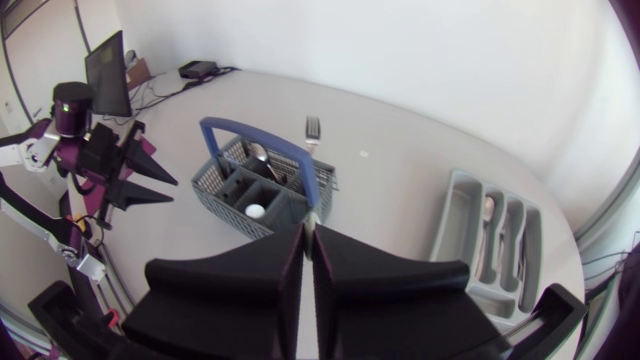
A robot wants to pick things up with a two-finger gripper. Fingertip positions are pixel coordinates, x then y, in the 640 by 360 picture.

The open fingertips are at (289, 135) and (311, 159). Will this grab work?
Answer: No

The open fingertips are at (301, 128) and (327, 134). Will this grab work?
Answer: Yes

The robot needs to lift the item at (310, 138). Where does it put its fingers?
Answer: [[302, 136], [324, 135]]

